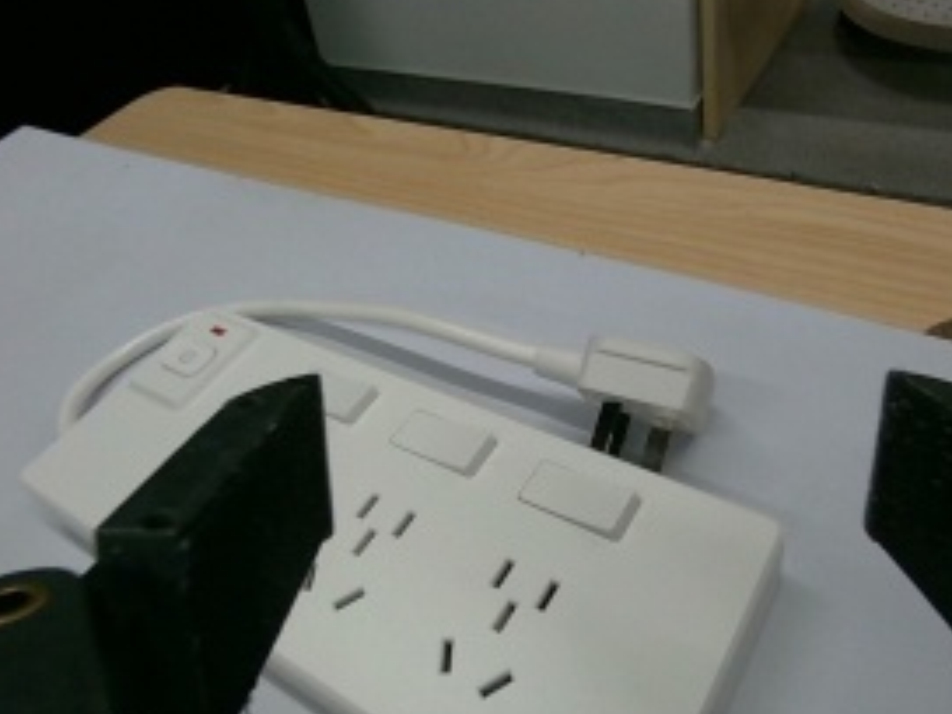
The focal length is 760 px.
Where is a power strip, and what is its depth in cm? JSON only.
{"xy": [533, 603], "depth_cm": 17.6}
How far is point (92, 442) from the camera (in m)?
0.238
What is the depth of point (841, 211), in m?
0.328
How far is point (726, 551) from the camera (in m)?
0.178
